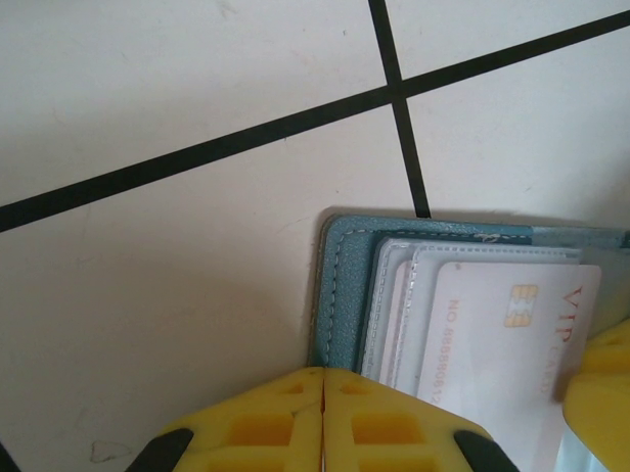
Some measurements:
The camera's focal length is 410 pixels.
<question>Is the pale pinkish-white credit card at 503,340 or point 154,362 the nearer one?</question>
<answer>point 154,362</answer>
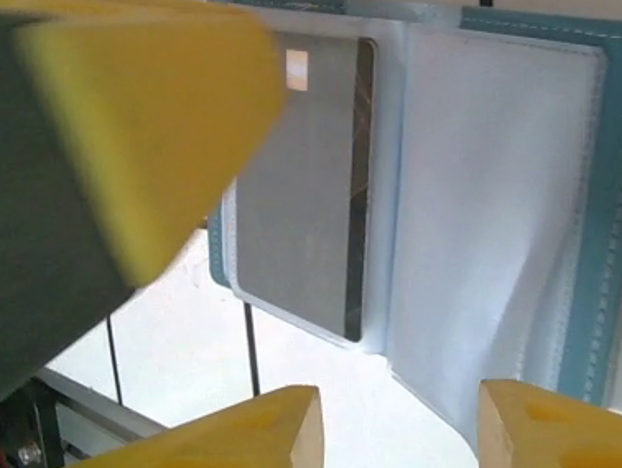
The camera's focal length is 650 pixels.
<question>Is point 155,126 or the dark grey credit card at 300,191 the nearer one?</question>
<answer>point 155,126</answer>
